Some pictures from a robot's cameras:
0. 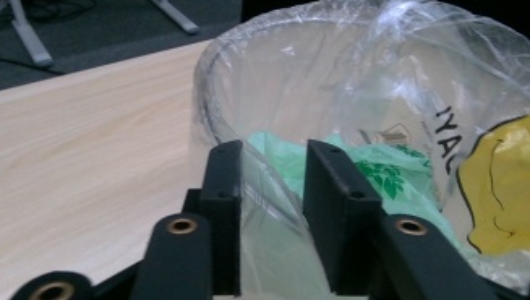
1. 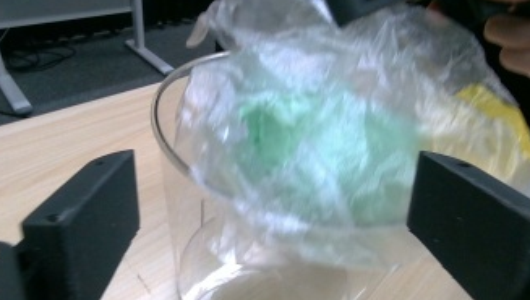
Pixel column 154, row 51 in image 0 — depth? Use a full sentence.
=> The depth of pixel column 154, row 51 in image 0 is 168.3 centimetres.
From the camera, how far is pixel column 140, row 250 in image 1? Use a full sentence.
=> The estimated depth of pixel column 140, row 250 in image 1 from the camera is 28.9 centimetres.
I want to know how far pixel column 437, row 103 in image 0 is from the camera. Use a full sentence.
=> The camera sees pixel column 437, row 103 in image 0 at a depth of 20.5 centimetres.
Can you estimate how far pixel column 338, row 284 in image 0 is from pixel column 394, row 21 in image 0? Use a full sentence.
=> The segment joining pixel column 394, row 21 in image 0 and pixel column 338, row 284 in image 0 has a length of 16.9 centimetres.
